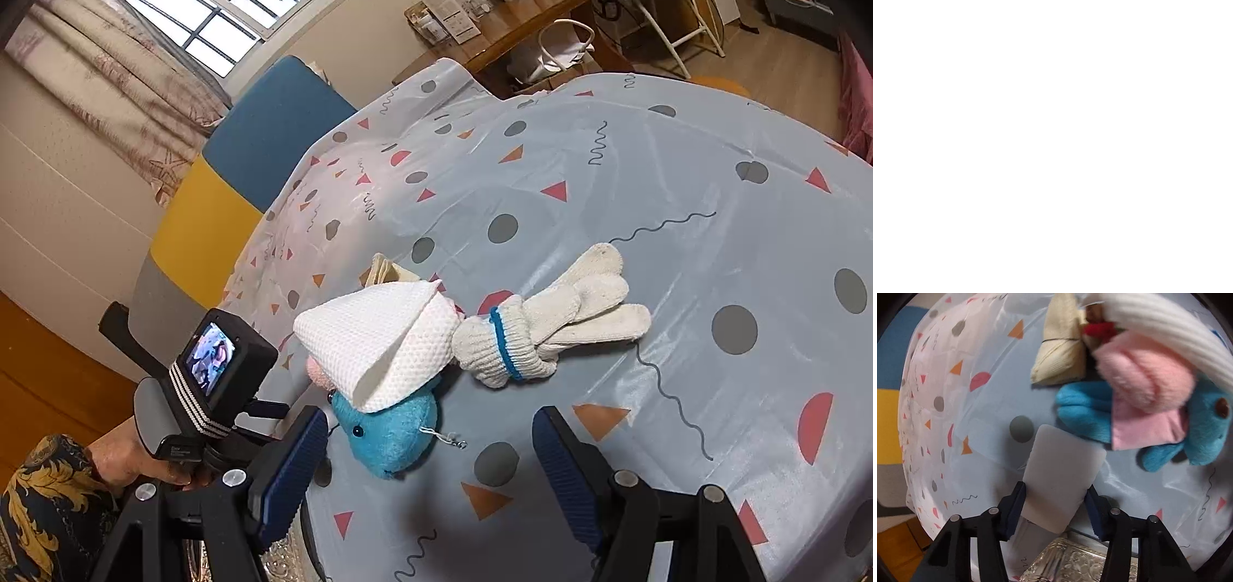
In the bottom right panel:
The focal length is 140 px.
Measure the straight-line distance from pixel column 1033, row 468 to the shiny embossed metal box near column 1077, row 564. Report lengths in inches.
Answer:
3.7 inches
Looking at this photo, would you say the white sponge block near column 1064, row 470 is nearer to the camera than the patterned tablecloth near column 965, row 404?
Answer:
yes
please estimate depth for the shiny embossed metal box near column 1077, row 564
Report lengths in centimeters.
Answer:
8.3 centimeters
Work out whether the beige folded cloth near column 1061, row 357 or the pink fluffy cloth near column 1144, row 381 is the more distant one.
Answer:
the beige folded cloth
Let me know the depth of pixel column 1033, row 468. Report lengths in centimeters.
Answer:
11.1 centimeters
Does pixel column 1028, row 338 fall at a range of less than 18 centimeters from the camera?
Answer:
yes
